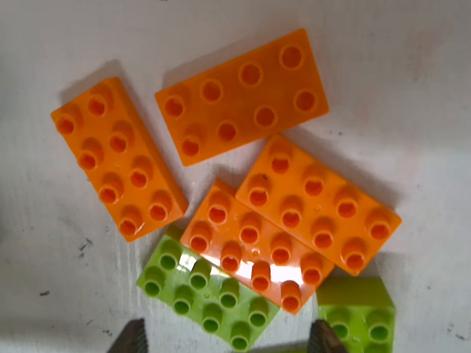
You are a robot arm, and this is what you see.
Assuming the fingertips can cover 10 cm in a straight line, is the orange brick at (x=242, y=243) too far for them to reach? Answer yes or no.

No.

Which side of the image would the green brick at (x=180, y=279) move toward on its way to the orange block at (x=251, y=97), the left or the right?

Right.

Quick check: if the gripper pushes 4 cm straight ahead, do the fingertips stop short of the orange block at (x=251, y=97)? Answer yes or no.

Yes.

Image question: is the green brick at (x=180, y=279) up or down from the orange block at (x=251, y=97)?

Down.

